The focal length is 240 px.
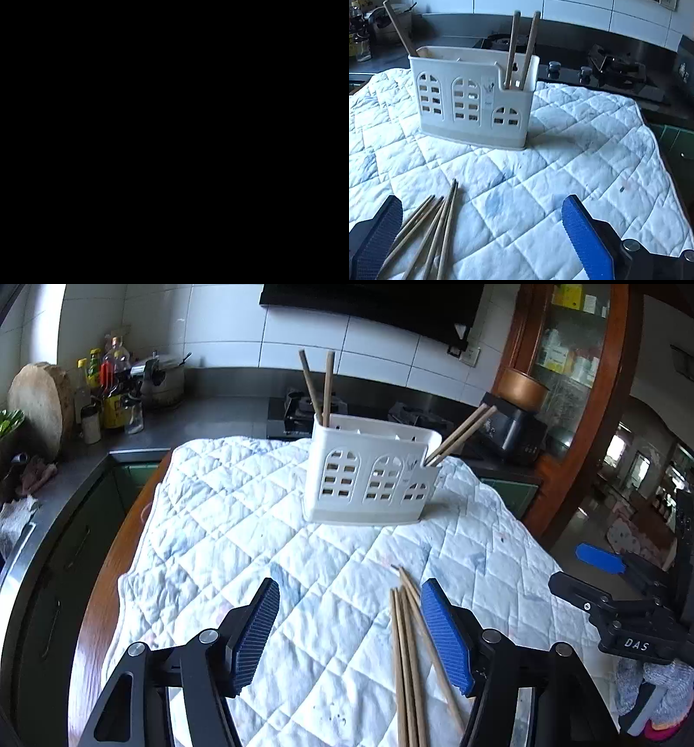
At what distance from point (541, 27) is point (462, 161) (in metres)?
0.876

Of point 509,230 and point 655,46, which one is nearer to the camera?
point 509,230

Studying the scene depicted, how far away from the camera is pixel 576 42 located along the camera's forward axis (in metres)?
1.031

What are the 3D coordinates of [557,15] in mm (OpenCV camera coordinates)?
(189, -574, 988)

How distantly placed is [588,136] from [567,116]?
72mm

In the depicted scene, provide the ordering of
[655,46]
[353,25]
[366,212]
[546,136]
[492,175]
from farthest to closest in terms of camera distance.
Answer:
1. [655,46]
2. [353,25]
3. [546,136]
4. [492,175]
5. [366,212]

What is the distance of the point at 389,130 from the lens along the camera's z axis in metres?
0.388

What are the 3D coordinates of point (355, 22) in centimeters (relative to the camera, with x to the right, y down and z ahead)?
(-64.6, -48.5, 69.1)

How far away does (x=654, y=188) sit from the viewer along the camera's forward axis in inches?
13.78

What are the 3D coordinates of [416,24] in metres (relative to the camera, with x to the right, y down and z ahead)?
(-0.514, -0.595, 1.009)

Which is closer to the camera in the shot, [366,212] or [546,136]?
[366,212]

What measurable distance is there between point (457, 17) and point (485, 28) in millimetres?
148

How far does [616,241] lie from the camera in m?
0.081

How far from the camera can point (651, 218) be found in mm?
304

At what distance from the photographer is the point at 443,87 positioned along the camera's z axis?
0.331 metres

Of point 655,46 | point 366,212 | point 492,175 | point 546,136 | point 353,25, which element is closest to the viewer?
point 366,212

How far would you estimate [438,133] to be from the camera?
0.389 metres

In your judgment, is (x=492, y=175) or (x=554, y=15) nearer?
(x=492, y=175)

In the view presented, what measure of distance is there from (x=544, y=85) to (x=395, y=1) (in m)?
0.986

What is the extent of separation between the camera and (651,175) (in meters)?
0.374

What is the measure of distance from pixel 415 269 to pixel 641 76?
0.905 meters

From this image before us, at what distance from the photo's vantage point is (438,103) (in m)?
0.353

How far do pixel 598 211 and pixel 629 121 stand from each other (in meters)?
0.285
